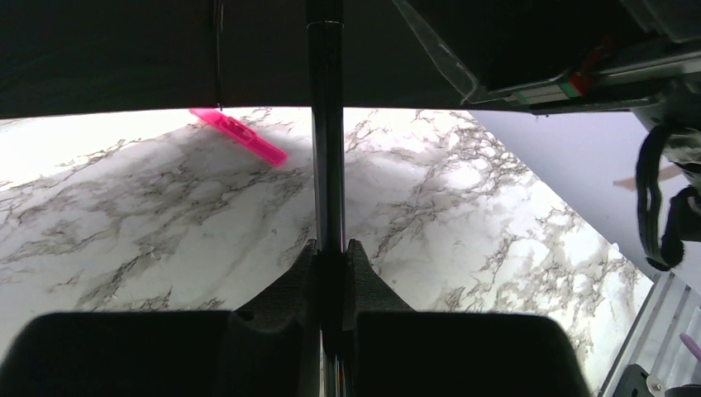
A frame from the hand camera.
In terms of distance to the camera, between the surface at [658, 146] and the surface at [237, 143] the larger belongs to the surface at [237, 143].
Along the camera's viewing axis, the surface at [119, 123] is 0.480 metres out.
Between the surface at [269, 117] and the surface at [548, 45], the one lying at greater depth is the surface at [269, 117].
